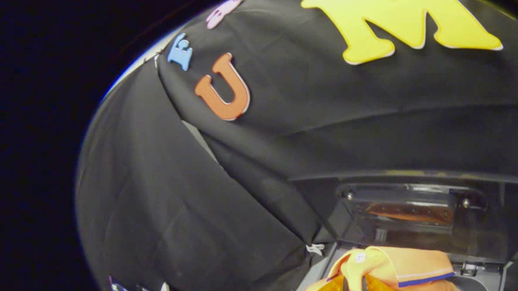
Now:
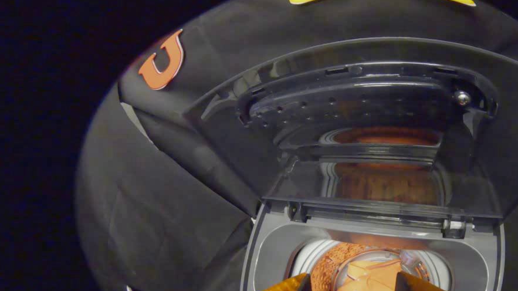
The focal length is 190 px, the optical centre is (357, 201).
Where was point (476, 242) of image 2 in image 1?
[484, 279]
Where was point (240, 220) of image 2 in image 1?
[296, 246]
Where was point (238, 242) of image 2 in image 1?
[290, 264]
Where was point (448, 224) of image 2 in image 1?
[465, 266]
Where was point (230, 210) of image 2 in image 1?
[289, 236]
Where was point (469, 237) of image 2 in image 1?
[479, 275]
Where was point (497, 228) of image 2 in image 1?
[501, 270]
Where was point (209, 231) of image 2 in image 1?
[266, 251]
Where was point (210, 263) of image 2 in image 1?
[260, 278]
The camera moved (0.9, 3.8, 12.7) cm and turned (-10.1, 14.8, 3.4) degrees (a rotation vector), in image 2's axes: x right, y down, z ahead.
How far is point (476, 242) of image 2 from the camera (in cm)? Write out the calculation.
In image 1: (484, 279)
Lens distortion: too large to triangulate
Depth ≈ 19.9 cm
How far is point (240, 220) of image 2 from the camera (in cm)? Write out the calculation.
In image 1: (296, 246)
Lens distortion: too large to triangulate
Depth ≈ 92.8 cm
